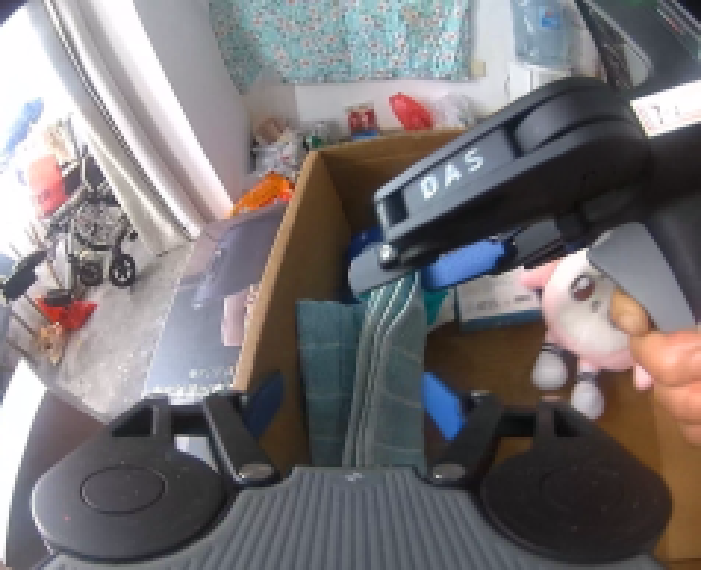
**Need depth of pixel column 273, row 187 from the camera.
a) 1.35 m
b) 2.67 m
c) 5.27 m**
a)

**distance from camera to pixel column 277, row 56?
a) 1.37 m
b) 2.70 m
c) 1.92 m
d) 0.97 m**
a)

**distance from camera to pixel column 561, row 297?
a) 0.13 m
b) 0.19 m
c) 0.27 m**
b)

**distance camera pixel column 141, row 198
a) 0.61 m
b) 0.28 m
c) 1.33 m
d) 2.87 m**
c)

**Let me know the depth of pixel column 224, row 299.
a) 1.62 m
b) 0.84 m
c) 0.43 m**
c)

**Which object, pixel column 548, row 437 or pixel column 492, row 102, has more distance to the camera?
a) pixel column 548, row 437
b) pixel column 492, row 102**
b)

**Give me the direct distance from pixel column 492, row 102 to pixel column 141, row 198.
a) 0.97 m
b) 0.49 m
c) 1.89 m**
c)

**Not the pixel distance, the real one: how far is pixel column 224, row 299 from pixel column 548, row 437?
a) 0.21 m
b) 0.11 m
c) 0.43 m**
c)

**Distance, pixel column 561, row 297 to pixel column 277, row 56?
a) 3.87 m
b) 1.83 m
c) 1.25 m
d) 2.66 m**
b)

